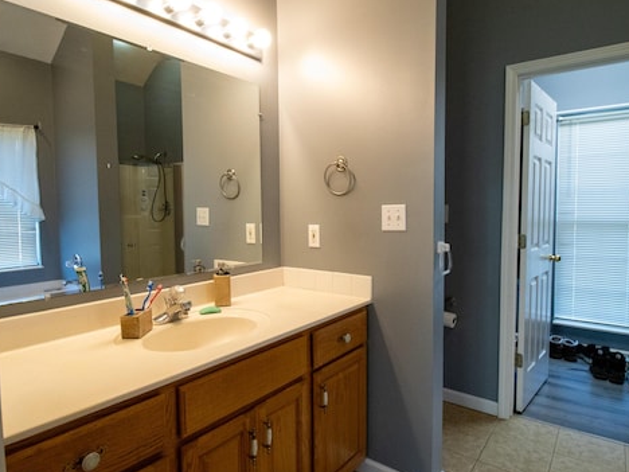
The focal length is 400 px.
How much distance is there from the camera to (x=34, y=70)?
3.97ft

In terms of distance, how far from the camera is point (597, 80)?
10.8 feet

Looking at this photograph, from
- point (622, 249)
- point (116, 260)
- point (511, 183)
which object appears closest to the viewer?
point (116, 260)

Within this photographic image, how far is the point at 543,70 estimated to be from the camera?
2.18 meters

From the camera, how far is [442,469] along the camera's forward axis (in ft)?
6.17

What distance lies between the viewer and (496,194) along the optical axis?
236 centimetres

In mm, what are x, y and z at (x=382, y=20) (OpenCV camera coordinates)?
(286, -913, 1694)

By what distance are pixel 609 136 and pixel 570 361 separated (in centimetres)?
191

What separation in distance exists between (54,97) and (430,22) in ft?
4.60

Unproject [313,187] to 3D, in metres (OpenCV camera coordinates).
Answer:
(-0.01, -0.24, 1.95)

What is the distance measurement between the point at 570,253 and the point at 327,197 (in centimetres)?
288

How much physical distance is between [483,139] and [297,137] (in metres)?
1.16

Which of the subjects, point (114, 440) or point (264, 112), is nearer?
point (114, 440)

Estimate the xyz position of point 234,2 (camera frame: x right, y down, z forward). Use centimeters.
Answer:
(-37, -108, 182)

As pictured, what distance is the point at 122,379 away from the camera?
3.01ft

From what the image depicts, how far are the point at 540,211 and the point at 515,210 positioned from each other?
412 mm

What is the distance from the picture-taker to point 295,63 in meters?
1.98

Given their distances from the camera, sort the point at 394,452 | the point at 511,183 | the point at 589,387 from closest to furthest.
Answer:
the point at 394,452, the point at 511,183, the point at 589,387

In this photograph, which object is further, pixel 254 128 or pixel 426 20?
pixel 254 128

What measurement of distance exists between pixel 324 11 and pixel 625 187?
303 cm

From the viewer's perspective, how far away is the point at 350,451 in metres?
1.68

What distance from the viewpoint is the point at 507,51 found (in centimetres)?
228

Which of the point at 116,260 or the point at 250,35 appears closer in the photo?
the point at 116,260
